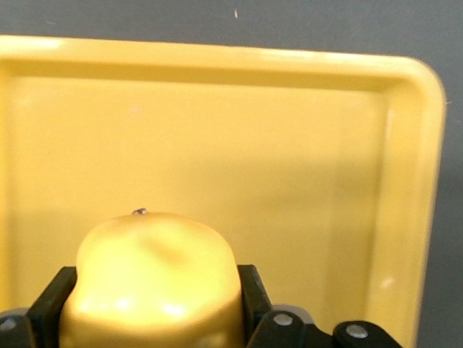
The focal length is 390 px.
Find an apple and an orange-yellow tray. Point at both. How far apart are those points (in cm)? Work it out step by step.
Apple: at (152, 314), depth ≈ 12.4 cm
Orange-yellow tray: at (299, 152), depth ≈ 30.0 cm
Gap in the image plane ≈ 11.2 cm
Depth gap = 30.0 − 12.4 = 17.6 cm
Straight-line distance = √(gap in the image plane² + depth gap²) = √(11.2² + 17.6²) = 20.9 cm
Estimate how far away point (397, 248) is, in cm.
30.8
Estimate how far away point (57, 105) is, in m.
0.275
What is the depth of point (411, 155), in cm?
29.5
